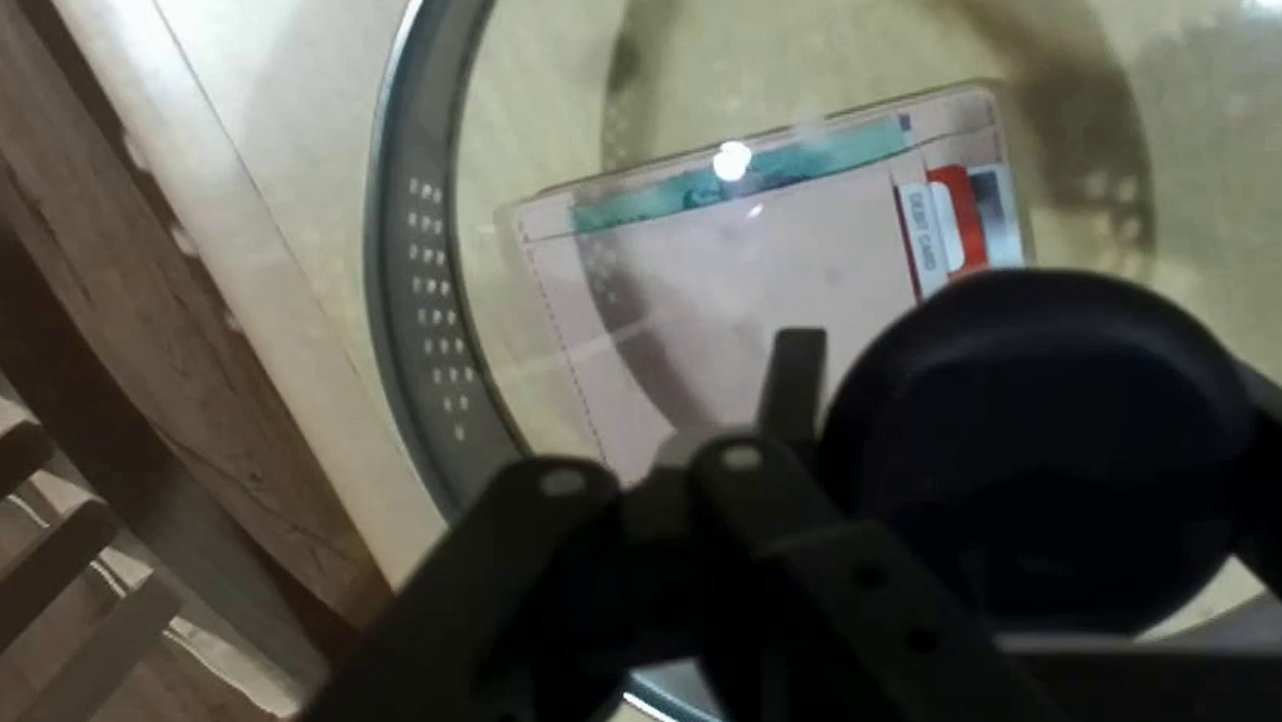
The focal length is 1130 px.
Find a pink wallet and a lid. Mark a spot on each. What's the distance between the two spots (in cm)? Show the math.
Pink wallet: pixel (779, 265), depth: about 26.0 cm
Lid: pixel (1218, 148), depth: about 26.6 cm
Gap in the image plane: about 10.7 cm
Depth gap = 26.6 - 26.0 = 0.6 cm
Total distance = sqrt(gap in the image plane^2 + depth gap^2) = sqrt(10.7^2 + 0.6^2) = 10.7 cm
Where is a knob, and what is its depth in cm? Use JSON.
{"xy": [1034, 396], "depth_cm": 13.4}
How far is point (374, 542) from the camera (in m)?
0.295
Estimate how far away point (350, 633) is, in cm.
63.8
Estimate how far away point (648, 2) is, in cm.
24.7
